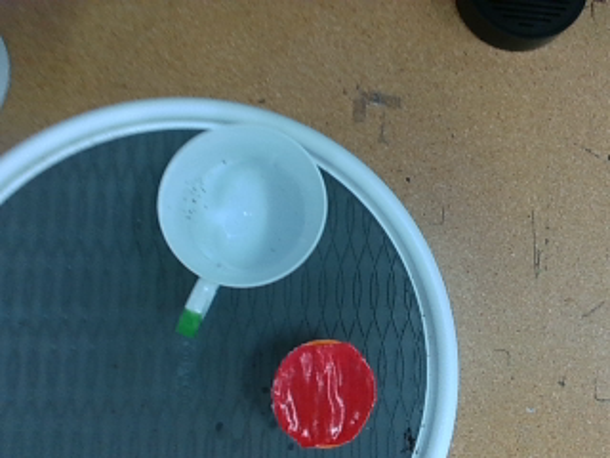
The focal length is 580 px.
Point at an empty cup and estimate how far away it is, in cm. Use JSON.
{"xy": [241, 205], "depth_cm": 32.4}
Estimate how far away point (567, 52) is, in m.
0.559
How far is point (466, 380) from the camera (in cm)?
51.6
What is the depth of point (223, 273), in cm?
29.0
